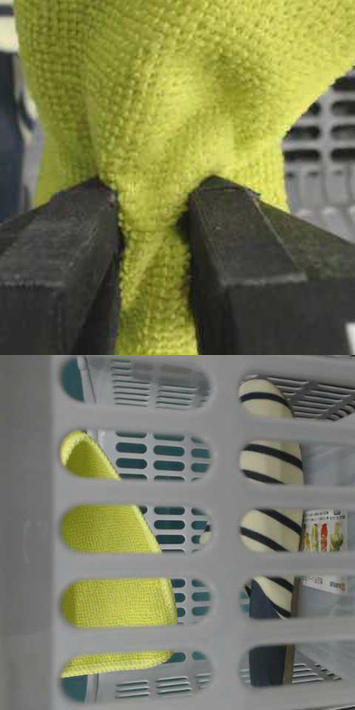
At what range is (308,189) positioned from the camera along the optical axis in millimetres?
358

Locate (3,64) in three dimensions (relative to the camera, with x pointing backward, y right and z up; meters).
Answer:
(-0.291, -0.066, 0.043)

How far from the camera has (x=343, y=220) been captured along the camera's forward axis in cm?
34.2

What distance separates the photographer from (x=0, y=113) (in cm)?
29.8

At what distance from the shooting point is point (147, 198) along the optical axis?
0.140m

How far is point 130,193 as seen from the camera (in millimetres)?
140

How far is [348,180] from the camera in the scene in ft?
1.179

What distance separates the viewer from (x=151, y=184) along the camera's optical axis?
14.0 centimetres

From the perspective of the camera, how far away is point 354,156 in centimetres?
36.2

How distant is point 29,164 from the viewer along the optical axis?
31.4 cm
